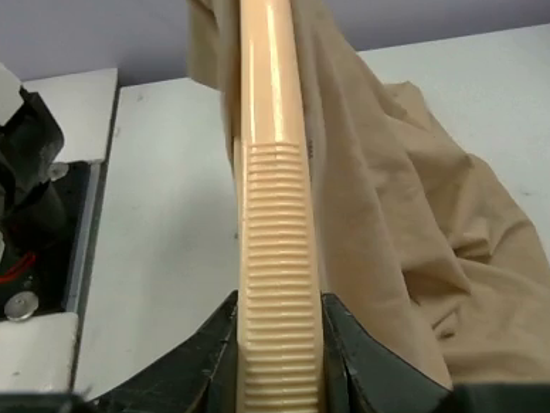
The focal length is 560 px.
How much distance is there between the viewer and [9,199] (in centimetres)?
46.5

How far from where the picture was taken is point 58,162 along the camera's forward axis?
0.618 meters

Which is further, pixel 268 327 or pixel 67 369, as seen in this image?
pixel 67 369

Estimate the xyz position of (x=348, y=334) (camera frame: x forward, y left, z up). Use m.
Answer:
(0.109, -0.014, -0.025)

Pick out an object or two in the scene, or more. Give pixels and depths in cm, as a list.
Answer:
- t-shirt (442, 243): 41.3 cm

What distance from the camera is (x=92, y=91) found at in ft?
2.356

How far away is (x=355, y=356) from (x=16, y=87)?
43.3cm

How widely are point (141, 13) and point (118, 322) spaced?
1.326ft

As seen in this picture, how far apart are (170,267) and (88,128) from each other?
25.0 cm

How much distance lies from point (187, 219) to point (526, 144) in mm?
354

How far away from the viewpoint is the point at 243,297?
106 millimetres

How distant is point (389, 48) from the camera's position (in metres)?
0.725

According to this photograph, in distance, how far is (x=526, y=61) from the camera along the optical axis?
26.54 inches

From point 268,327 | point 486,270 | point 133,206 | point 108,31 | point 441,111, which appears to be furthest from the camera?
point 108,31

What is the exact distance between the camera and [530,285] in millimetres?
420

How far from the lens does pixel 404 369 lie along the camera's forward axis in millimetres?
90

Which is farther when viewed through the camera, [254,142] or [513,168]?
[513,168]

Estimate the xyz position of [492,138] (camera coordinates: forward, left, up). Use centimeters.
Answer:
(58.4, -22.8, 7.1)
